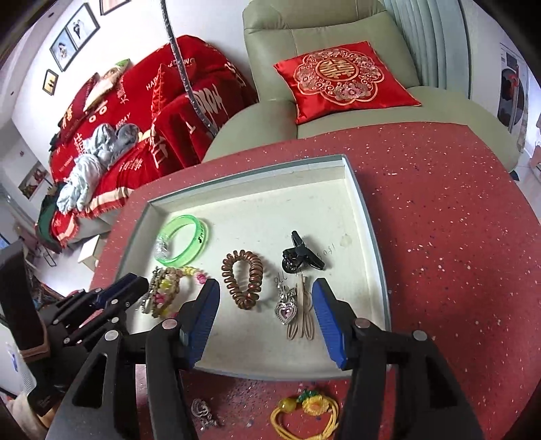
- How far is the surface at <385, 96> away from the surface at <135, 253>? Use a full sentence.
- distance from the surface at <385, 96> to the surface at <135, 253> is roughly 72.8 cm
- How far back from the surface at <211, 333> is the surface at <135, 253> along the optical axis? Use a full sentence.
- Along the optical axis, the surface at <135, 253> is offset behind the surface at <211, 333> by 8.0 cm.
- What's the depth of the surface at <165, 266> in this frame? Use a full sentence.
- The range from the camera to the surface at <165, 266> is 24.5 cm.
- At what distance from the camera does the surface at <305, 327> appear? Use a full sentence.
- The distance between the lens and the surface at <305, 327> is 15.3 cm.
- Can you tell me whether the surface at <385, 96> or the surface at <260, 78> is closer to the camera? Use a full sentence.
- In the comparison between the surface at <385, 96> and the surface at <260, 78>, the closer to the camera is the surface at <385, 96>.
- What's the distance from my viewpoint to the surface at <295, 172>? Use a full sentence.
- From the viewpoint of this photo, the surface at <295, 172> is 23.6 cm away.
